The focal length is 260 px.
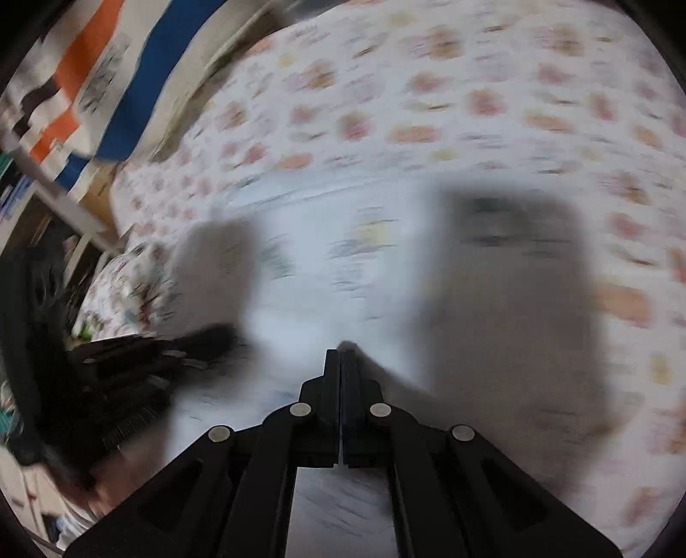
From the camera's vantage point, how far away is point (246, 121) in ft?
0.870

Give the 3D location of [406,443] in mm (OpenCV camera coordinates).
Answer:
(18, 44, 65)

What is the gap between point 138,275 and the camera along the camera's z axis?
235 millimetres

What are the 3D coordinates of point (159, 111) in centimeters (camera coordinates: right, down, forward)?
(-24.8, -24.1, 22.7)

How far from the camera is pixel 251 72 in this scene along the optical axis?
0.217 meters

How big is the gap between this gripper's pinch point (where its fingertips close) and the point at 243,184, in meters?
0.286

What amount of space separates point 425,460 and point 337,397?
45 mm

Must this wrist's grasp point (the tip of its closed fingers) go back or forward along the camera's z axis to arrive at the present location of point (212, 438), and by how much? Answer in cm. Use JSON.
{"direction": "back", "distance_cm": 6.5}

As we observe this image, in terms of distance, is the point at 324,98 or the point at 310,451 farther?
the point at 324,98

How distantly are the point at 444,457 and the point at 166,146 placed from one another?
461 mm

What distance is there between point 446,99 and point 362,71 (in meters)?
0.087

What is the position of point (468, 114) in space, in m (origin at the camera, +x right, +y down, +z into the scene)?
(0.116, -0.162, 0.184)

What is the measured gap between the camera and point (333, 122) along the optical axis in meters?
0.235

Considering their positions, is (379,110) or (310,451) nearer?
(310,451)

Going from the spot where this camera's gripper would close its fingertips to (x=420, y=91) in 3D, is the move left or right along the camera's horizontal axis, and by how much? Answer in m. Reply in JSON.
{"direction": "right", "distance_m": 0.073}

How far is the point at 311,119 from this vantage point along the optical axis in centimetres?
24.1

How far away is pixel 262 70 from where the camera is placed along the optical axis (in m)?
0.213

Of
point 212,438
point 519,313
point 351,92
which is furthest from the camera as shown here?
point 351,92

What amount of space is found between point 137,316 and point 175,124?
0.854 feet

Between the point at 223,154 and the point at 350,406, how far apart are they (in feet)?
1.176

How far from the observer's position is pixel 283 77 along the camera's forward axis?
0.709ft

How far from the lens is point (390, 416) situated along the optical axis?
0.257ft

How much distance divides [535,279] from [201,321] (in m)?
0.260

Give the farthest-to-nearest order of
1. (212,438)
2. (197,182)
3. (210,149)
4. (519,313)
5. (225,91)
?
(197,182), (210,149), (225,91), (519,313), (212,438)

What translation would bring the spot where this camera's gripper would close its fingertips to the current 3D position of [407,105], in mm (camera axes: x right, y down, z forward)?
(61, -214, 74)

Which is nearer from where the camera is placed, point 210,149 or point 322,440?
point 322,440

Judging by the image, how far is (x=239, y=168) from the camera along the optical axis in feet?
1.007
